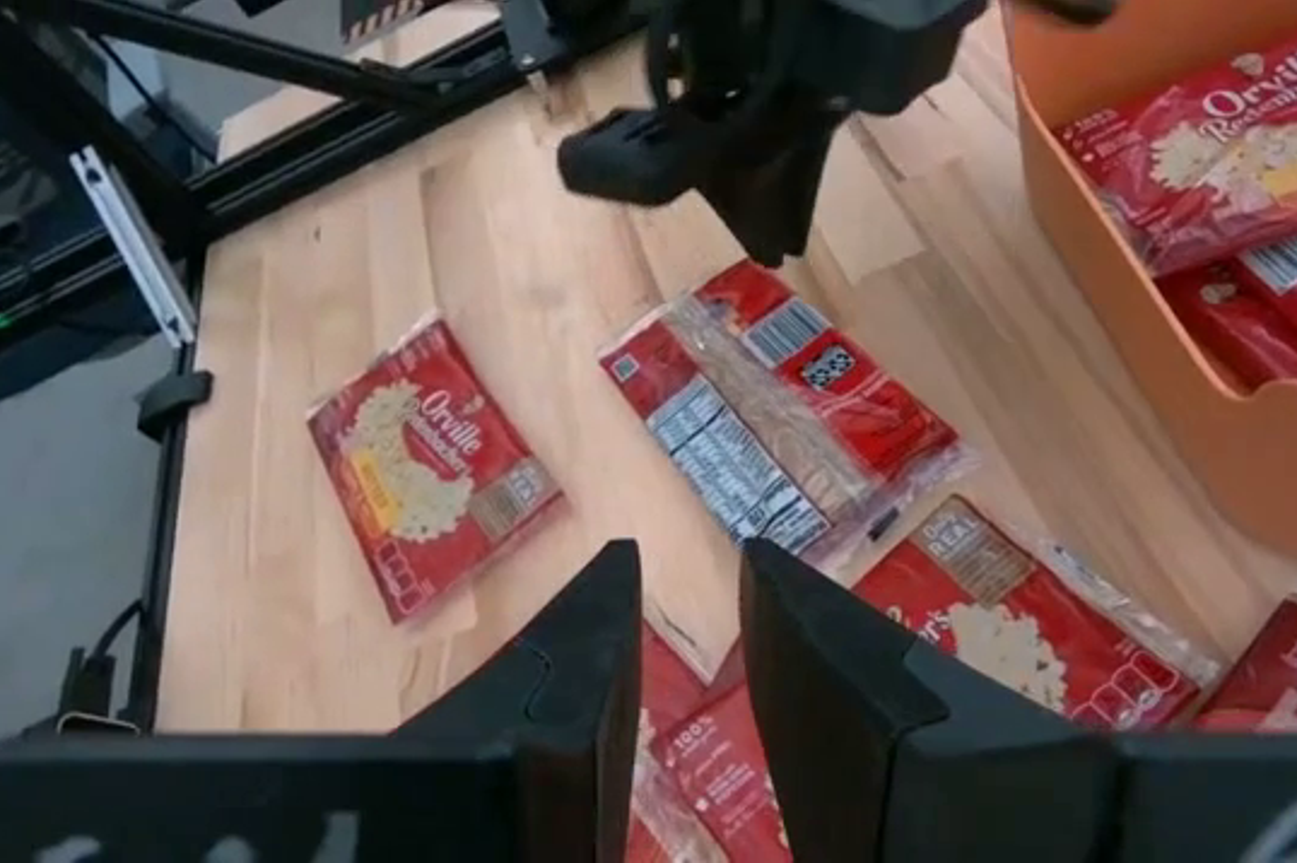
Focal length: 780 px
How far is the popcorn bag seen at (x=444, y=485) from where the picture was taken?
Answer:
The camera is separated from the popcorn bag seen at (x=444, y=485) by 16.1 inches.
Find the true width of the popcorn bag seen at (x=444, y=485).
Answer:
To grasp the popcorn bag seen at (x=444, y=485), the gripper must open about 4.0 inches.
